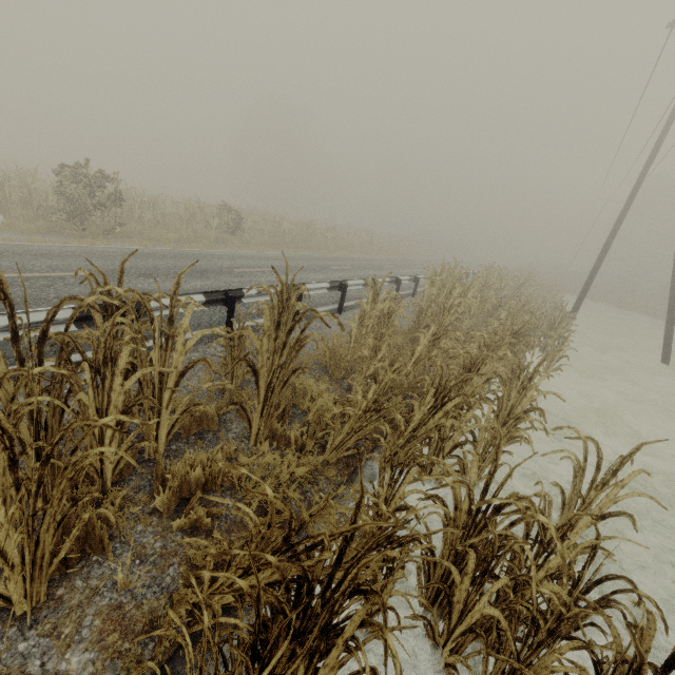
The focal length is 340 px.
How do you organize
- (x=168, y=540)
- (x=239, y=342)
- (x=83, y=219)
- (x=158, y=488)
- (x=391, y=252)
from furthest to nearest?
(x=391, y=252) → (x=83, y=219) → (x=239, y=342) → (x=158, y=488) → (x=168, y=540)

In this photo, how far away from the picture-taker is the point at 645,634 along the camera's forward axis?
1.90 m

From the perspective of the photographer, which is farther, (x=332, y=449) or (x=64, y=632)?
(x=332, y=449)

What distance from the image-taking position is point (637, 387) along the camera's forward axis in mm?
11516

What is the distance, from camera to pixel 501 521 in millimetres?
2609

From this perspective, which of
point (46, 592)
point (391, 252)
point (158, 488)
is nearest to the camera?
point (46, 592)

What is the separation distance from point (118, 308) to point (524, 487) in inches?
230

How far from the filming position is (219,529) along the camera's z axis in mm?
2959

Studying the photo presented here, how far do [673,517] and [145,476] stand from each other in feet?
24.9

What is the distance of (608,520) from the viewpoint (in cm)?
489

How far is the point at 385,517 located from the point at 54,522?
6.61 ft

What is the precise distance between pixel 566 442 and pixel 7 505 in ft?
27.1

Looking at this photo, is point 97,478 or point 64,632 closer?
point 64,632

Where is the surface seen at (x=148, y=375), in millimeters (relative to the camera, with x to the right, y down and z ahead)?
(-1754, 357, 3127)

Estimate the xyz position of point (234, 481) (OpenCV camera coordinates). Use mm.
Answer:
(-969, 1357, 3182)

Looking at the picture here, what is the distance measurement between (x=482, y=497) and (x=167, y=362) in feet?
9.53

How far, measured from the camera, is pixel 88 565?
2.45 metres

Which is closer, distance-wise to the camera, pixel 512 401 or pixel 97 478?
pixel 97 478

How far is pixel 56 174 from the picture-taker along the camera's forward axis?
1173cm

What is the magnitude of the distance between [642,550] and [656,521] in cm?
99

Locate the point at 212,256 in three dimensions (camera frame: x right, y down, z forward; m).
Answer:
(-4.66, -3.01, 12.59)

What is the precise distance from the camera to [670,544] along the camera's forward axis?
472 centimetres

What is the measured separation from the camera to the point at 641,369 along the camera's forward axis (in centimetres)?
1420
